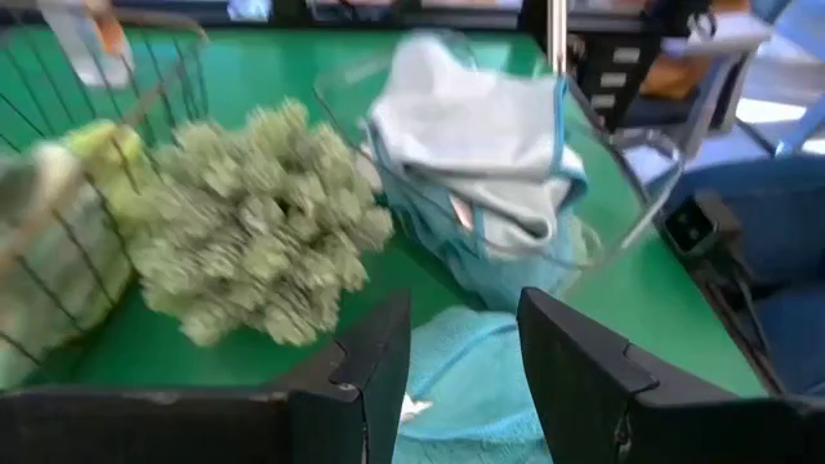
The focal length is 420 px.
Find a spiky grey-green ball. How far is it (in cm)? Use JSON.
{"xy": [262, 218], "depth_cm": 20.1}
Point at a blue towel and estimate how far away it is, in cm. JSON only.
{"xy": [477, 427], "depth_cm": 23.0}
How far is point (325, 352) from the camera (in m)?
0.070
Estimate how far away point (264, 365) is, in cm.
29.0
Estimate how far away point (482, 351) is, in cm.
24.8
